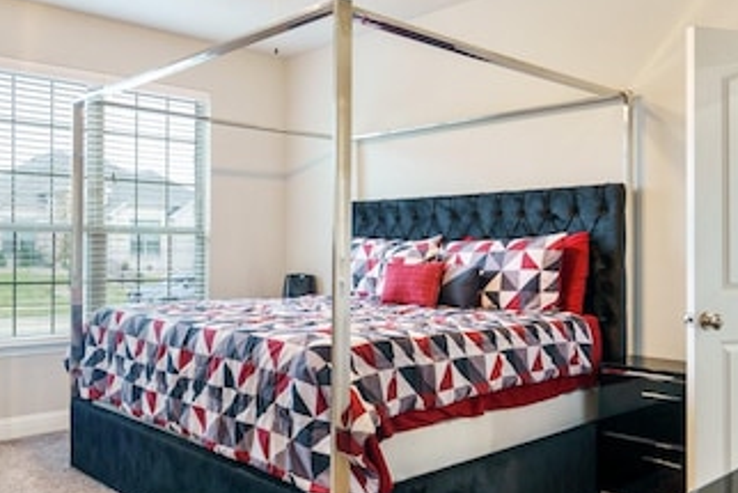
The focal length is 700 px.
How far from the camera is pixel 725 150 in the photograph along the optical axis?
3031 mm

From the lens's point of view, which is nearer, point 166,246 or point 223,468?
point 223,468

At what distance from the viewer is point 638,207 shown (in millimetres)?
3812

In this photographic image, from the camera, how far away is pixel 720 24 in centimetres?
359

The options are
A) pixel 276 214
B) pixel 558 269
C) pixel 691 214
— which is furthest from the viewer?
pixel 276 214

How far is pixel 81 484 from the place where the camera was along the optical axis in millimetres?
3245

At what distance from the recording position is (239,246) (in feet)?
17.3

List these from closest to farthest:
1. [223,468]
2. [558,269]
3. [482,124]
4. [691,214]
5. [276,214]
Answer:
[223,468]
[691,214]
[558,269]
[482,124]
[276,214]

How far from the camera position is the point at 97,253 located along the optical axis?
14.7 ft

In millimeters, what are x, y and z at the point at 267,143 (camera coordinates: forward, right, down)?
(5483, -825, -815)

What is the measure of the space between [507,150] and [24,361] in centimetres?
321

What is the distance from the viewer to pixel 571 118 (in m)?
4.05

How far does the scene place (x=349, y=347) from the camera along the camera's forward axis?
2.24 meters

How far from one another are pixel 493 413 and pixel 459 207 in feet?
5.86

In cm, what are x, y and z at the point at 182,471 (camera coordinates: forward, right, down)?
(272, -75, 90)

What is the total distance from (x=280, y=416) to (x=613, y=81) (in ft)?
8.69

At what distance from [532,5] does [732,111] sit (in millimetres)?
1536

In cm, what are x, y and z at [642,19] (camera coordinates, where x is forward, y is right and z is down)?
(380, 136, -115)

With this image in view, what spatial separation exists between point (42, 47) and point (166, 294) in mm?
1849

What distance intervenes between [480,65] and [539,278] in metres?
1.48

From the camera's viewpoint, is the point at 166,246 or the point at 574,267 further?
the point at 166,246

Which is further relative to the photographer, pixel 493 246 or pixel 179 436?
pixel 493 246

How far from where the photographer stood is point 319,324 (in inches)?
116
